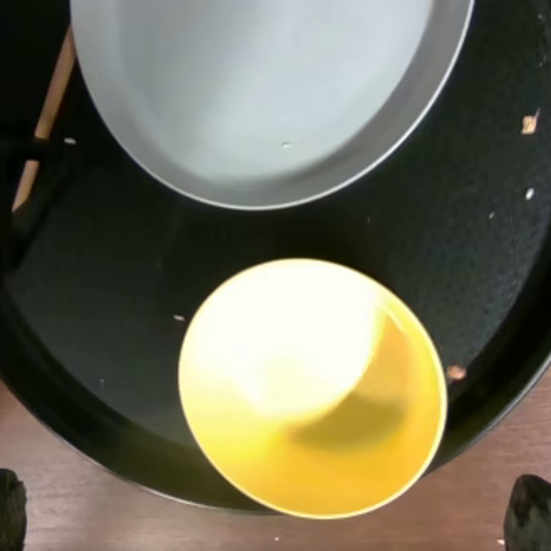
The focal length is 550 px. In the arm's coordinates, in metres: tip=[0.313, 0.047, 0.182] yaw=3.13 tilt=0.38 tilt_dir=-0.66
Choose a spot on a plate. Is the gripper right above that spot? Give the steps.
Plate: at (267, 84)
Spot straight below the gripper: (376, 306)
Gap right in the picture ≈ -0.058 m
Gap up in the picture ≈ 0.102 m
Picture right, in the arm's axes = (cos(yaw), sin(yaw)) = (cos(3.13), sin(3.13)) = (-1.000, 0.012)
Picture up, in the arm's axes = (-sin(yaw), cos(yaw)) = (-0.012, -1.000)
Move = gap right × picture right + gap up × picture up = -0.058 × (-1.000, 0.012) + 0.102 × (-0.012, -1.000) = (0.057, -0.103) m
Goal = tip + move = (0.313, 0.047) + (0.057, -0.103) = (0.370, -0.056) m
Length of the move = √(0.057² + (-0.103)²) = 0.118 m
Lined up (within 0.02 m)? 0.118 ≥ 0.02, so no
